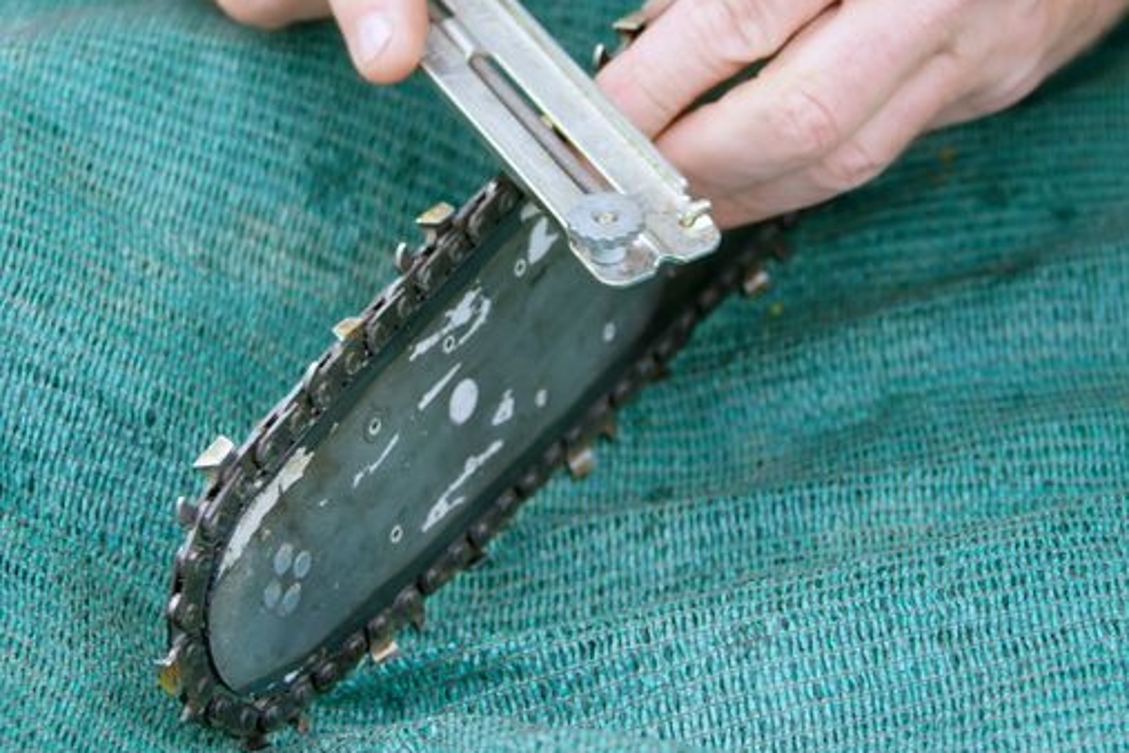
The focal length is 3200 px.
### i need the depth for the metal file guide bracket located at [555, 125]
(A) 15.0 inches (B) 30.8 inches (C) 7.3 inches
B

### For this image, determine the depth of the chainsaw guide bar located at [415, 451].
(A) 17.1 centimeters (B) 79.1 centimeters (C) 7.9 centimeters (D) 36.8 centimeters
B

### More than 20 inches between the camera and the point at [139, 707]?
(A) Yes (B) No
A

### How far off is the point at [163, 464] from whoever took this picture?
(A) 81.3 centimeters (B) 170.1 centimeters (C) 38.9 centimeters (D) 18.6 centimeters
A

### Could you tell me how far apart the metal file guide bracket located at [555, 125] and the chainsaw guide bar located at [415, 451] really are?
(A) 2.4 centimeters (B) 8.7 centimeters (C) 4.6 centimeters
B

